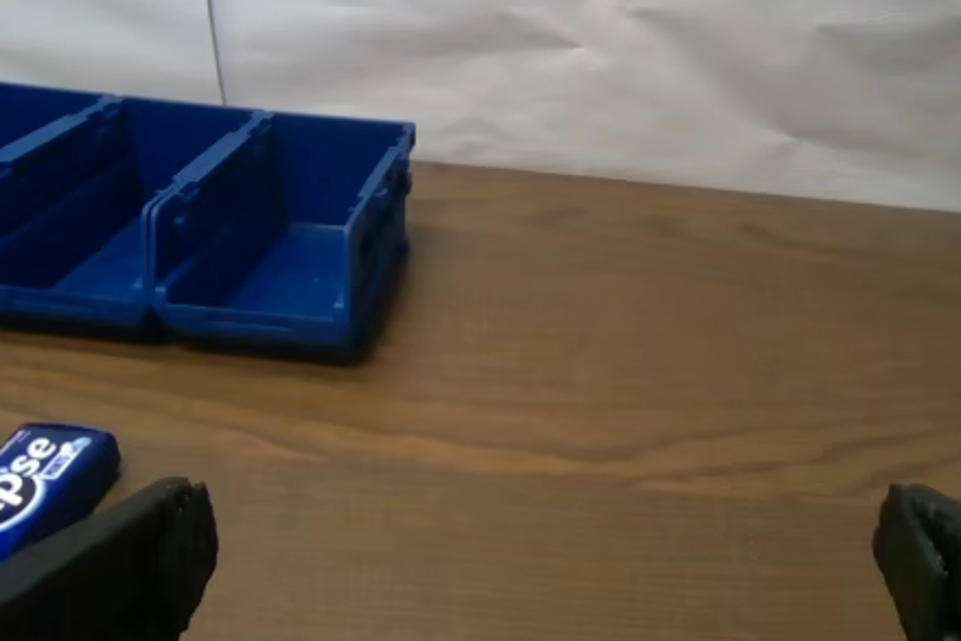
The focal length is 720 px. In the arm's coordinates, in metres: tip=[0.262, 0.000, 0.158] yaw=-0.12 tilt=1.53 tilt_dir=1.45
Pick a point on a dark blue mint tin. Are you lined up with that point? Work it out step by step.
Dark blue mint tin: pixel (42, 482)
Spot straight below the gripper: below the picture
Gap right in the picture: about -0.179 m
Gap up in the picture: about 0.110 m
Picture right, in the arm's axes = (cos(yaw), sin(yaw)) = (cos(-0.12), sin(-0.12)) = (0.993, -0.120)
Picture up, in the arm's axes = (-sin(yaw), cos(yaw)) = (0.120, 0.993)
Move = gap right * picture right + gap up * picture up = -0.179 * (0.993, -0.120) + 0.110 * (0.120, 0.993) = (-0.165, 0.131) m
New position = tip + move = (0.262, 0.000) + (-0.165, 0.131) = (0.097, 0.131) m
Distance to move = sqrt((-0.165)^2 + 0.131^2) = 0.211 m
Lined up (within 0.02 m)? 0.211 >= 0.02, so no
